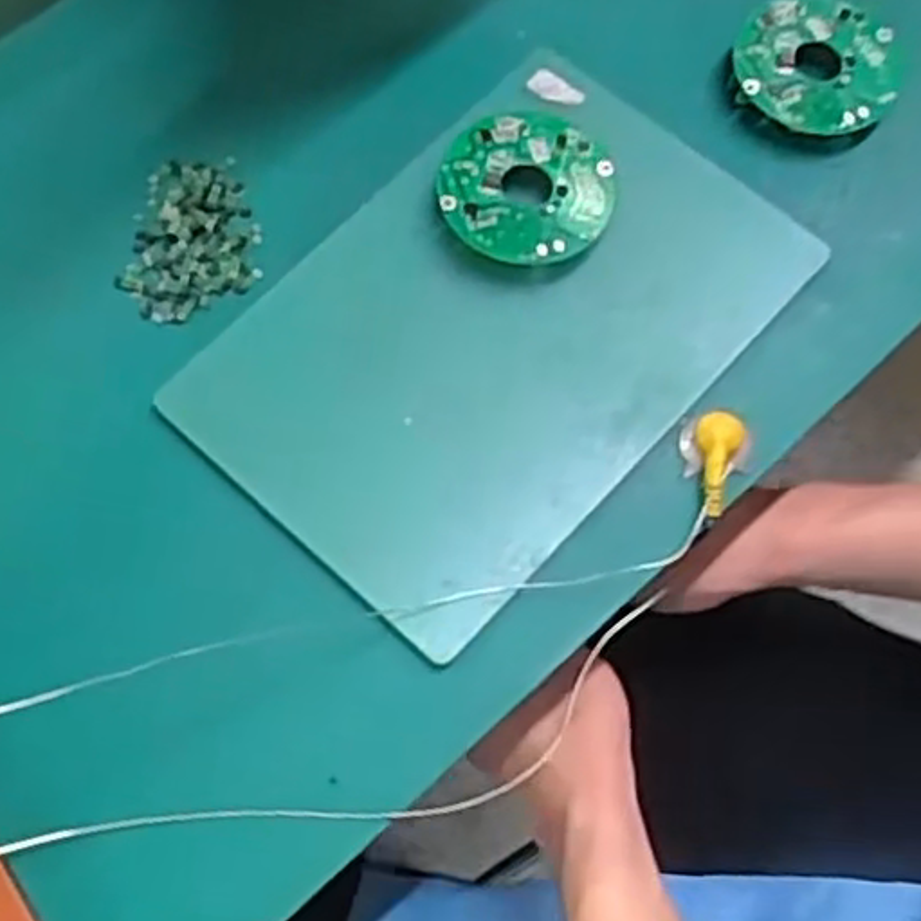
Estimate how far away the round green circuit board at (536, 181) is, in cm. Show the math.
Endpoints: (434, 190), (617, 191)
Physical size ≈ 7.0 cm
Size in pixels = sqrt((617 - 434)^2 + (191 - 190)^2) = 183 px
Focal length ≈ 1140 px
Distance from the camera = focal length * physical size / size in pixels = 1140 * 7.0 / 183 = 43.6 cm
